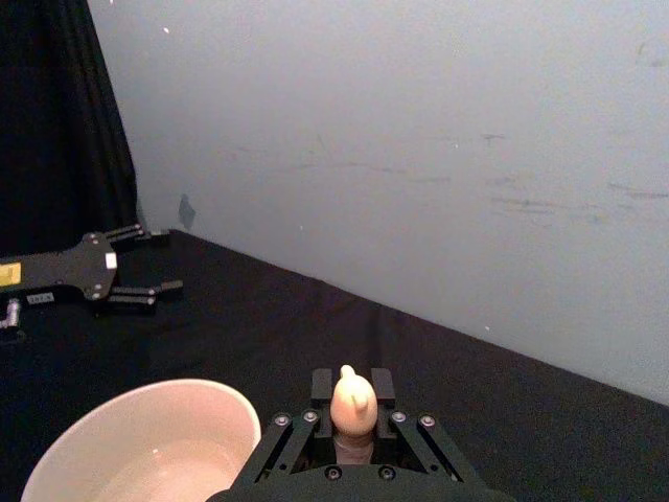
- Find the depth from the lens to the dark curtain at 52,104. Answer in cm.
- 83.9 centimeters
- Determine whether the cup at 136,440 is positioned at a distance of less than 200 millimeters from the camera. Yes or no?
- No
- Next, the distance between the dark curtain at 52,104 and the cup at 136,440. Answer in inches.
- 32.5 inches
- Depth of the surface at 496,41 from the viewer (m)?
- 0.362 meters
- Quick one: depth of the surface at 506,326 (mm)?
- 444 millimeters
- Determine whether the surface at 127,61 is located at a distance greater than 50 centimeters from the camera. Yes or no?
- Yes
